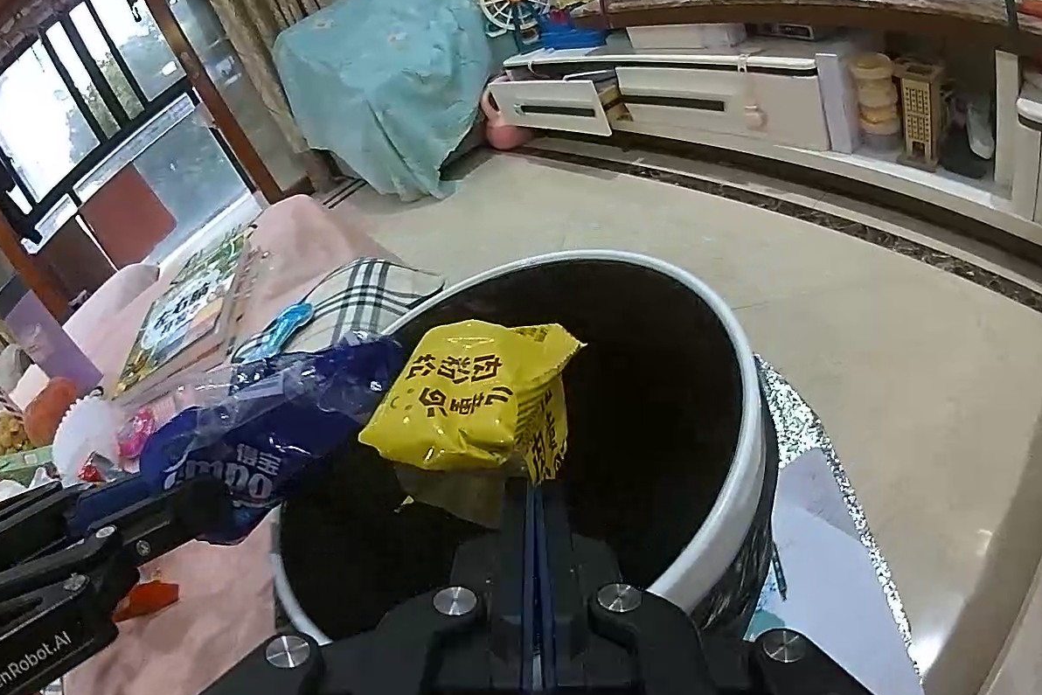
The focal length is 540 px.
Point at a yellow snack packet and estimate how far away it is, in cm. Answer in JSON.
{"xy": [478, 401], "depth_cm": 12.4}
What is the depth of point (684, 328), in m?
0.210
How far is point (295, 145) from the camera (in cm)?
232.0
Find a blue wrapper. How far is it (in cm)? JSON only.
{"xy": [268, 452], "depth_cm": 15.5}
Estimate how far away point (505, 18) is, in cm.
156.1
